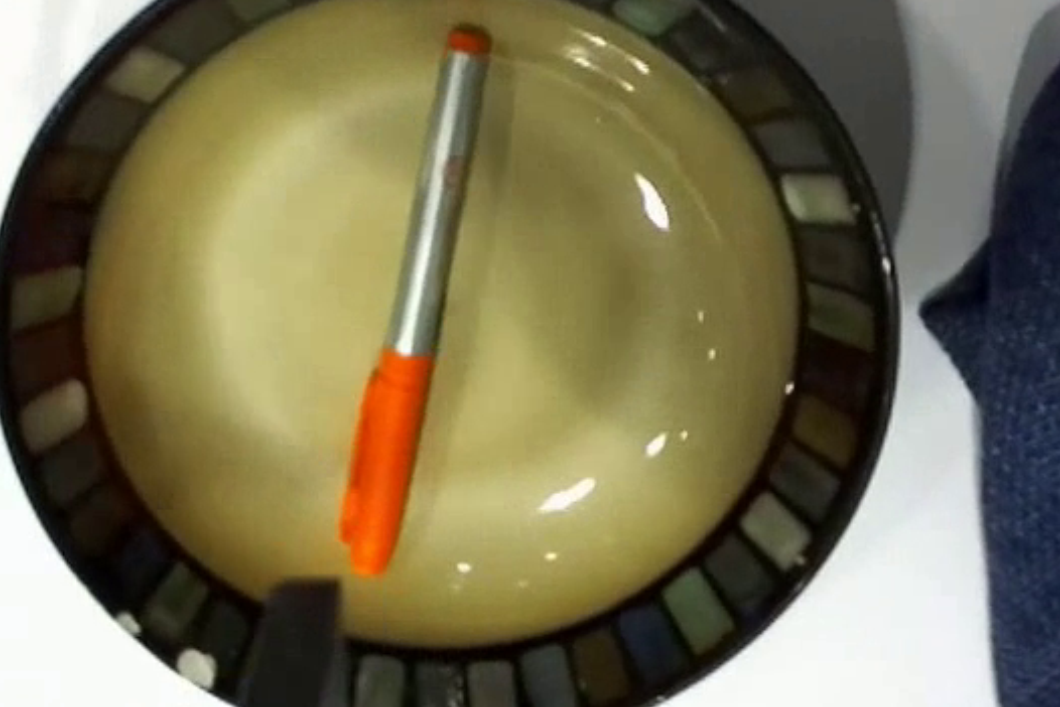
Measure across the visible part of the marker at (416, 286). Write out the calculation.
Physical size ~ 13.5 cm
Edges: (359, 572), (469, 27)
Size in the image = sqrt((469 - 359)**2 + (572 - 27)**2) = 556 px
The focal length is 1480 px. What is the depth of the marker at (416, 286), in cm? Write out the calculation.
Distance = focal length * physical size / size in the image = 1480 * 13.5 / 556 = 35.9 cm
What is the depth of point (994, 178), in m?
0.378
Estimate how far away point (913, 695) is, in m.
0.440
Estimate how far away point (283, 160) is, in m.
0.352
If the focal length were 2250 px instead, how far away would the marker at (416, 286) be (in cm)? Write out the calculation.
Distance = focal length * physical size / size in the image = 2250 * 13.5 / 556 = 54.6 cm
